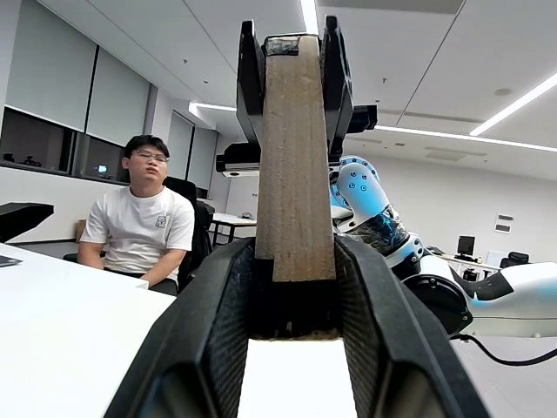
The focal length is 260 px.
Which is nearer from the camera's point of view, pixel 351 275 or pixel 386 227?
pixel 351 275

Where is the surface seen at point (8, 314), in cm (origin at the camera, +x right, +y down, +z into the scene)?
(-53.4, 16.8, 49.6)

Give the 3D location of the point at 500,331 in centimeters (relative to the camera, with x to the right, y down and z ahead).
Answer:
(21.9, 10.7, 27.1)

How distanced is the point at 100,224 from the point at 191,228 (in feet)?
1.214

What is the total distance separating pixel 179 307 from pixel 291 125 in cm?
8.1

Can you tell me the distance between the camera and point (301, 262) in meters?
0.082

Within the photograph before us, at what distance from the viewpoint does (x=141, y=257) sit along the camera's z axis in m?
1.202

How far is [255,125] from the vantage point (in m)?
0.127

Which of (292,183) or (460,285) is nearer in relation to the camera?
(292,183)

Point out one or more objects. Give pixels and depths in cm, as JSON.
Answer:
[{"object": "wooden bar", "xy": [295, 173], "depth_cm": 9.7}]

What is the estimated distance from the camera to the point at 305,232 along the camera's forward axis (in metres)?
0.086

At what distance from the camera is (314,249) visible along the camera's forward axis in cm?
8.4

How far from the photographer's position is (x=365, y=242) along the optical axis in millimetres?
261

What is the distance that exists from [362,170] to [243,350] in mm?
205

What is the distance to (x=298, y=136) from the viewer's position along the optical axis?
105 mm

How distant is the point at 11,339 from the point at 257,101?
1.957ft

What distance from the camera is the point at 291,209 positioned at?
0.090 meters
